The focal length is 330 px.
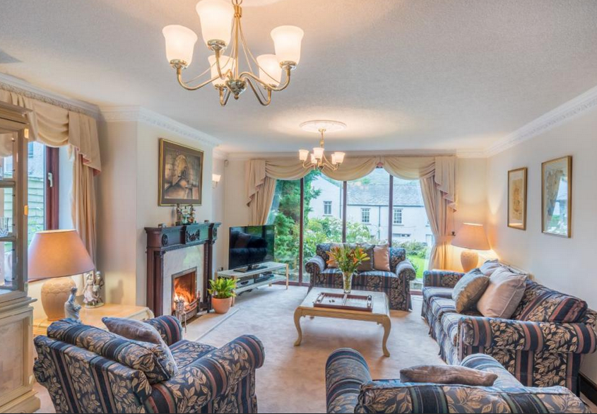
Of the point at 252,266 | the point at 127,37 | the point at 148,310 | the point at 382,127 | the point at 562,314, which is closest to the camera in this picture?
the point at 127,37

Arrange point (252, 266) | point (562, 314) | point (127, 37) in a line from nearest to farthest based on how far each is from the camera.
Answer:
point (127, 37)
point (562, 314)
point (252, 266)

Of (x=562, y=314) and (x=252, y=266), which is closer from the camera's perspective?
(x=562, y=314)

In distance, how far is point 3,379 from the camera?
7.34ft

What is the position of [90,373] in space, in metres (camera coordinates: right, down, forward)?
(-1.05, 0.83, 1.66)

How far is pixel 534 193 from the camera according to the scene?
375cm

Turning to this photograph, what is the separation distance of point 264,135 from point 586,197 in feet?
11.8

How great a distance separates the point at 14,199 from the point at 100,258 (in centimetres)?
135

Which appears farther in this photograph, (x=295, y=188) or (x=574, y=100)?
(x=295, y=188)

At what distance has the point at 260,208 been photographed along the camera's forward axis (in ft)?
20.8

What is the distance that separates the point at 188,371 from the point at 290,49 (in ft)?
5.71

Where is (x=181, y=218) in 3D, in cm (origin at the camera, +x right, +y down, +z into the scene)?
(-147, 15, 417)

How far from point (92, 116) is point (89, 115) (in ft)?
0.11

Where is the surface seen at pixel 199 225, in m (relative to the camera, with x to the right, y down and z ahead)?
(-1.34, 0.25, 4.47)

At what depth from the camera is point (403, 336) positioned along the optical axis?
3.88 meters

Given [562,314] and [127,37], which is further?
[562,314]

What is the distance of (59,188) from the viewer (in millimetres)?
3379

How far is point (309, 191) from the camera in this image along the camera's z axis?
6355 mm

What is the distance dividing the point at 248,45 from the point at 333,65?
0.60 metres

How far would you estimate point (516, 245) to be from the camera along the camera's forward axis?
4.20 meters

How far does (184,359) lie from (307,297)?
1.99 m

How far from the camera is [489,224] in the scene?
5.28 metres

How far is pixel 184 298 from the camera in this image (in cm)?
439
